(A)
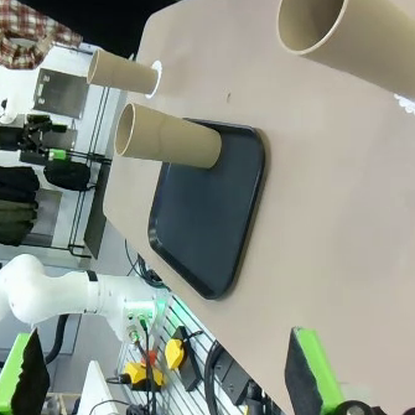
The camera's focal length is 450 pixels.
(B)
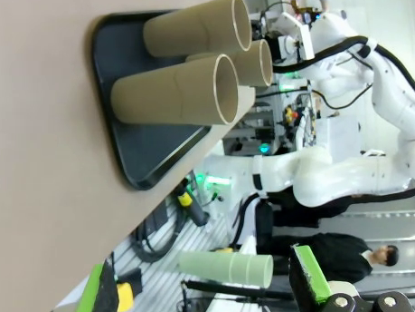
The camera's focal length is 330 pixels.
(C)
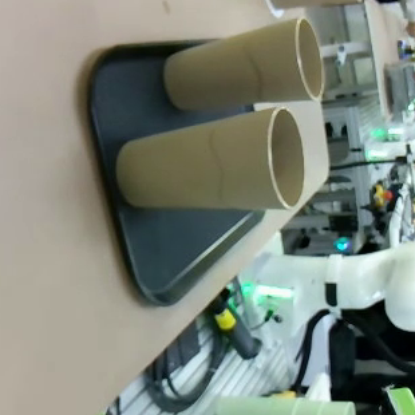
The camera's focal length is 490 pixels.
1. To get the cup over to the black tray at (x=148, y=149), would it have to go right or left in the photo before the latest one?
Left
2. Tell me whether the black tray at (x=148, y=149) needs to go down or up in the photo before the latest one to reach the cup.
Up
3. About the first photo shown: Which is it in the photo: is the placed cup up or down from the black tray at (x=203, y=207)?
Up
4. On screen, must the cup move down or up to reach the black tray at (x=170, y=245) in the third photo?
Down
